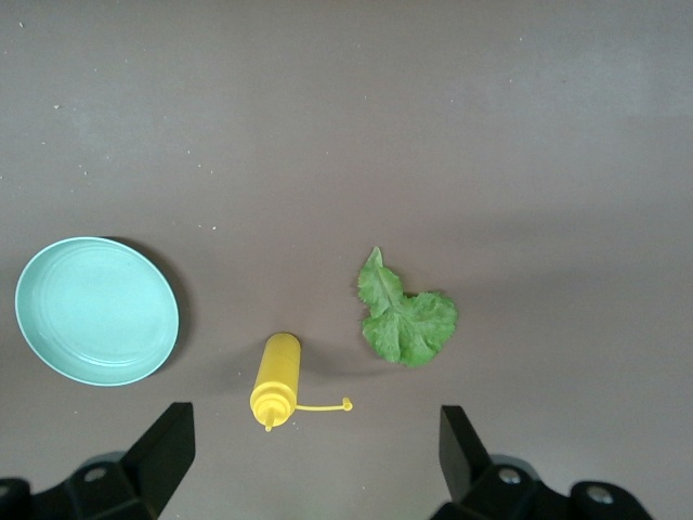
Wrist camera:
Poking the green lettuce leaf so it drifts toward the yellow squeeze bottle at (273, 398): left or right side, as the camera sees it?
right
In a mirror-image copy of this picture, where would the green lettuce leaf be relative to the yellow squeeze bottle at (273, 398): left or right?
left
